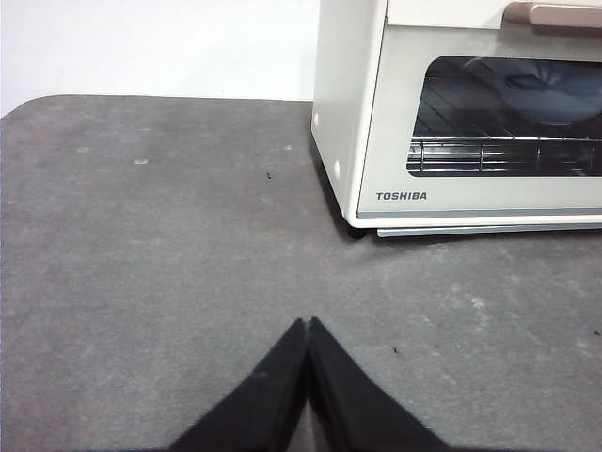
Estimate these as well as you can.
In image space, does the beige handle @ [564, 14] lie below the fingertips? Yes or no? No.
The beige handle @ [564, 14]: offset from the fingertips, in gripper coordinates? Right by 14.5 cm, then up by 9.9 cm, then forward by 16.5 cm.
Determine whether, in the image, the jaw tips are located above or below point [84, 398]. Above.
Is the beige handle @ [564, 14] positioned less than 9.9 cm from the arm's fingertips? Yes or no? No.
